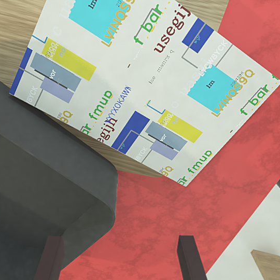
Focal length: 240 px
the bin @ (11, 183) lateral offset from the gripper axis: Left: 163 millimeters.
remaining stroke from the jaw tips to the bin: 211 millimeters.
